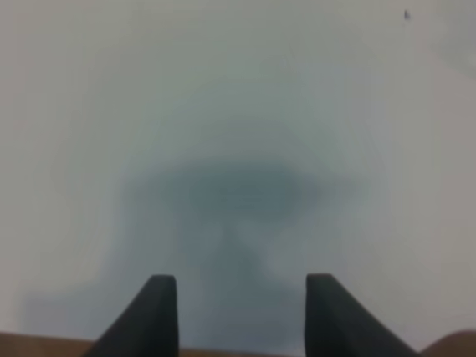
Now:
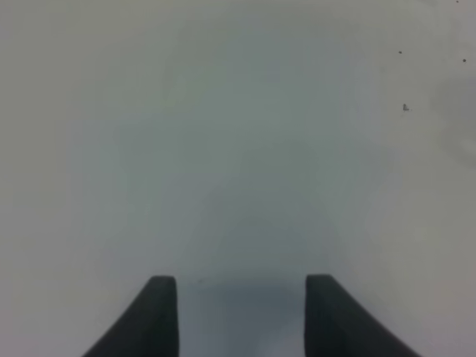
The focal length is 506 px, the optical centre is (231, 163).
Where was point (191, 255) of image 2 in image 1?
[178, 195]
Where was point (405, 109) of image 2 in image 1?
[405, 17]
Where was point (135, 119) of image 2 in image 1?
[107, 45]
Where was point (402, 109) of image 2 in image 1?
[403, 17]
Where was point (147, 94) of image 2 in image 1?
[119, 15]
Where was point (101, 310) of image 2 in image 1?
[86, 256]
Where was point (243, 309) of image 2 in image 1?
[235, 249]
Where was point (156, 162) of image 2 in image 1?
[133, 94]
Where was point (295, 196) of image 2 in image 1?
[287, 126]
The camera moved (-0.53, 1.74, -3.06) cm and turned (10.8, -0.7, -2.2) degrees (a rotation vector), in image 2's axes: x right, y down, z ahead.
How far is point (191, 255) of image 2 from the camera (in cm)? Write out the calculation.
Same point in image 1: (178, 195)
Lens distortion: small
With the camera's turn undone = (178, 195) rotated by (-10.8, 0.7, 2.2) degrees = (180, 291)
Disparity in y = 291 - 255 = 36 px
Pixels from centre = 291 - 163 = 128 px
Depth = (focal length · move down - pixels from centre · move ahead) / disparity = (506 · 1.74 - 128 · (-3.06)) / 36 = (880.44 - (-391.68)) / 36 = 1272.12 / 36 = 35.3 cm
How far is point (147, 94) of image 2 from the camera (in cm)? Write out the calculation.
Same point in image 1: (119, 15)
Lens distortion: small
With the camera's turn undone = (119, 15) rotated by (-10.8, 0.7, 2.2) degrees = (133, 111)
Disparity in y = 111 - 94 = 17 px
Pixels from centre = 111 - 163 = -52 px
Depth = (focal length · move down - pixels from centre · move ahead) / disparity = (506 · 1.74 - (-52) · (-3.06)) / 17 = (880.44 - 159.12) / 17 = 721.32 / 17 = 42.4 cm
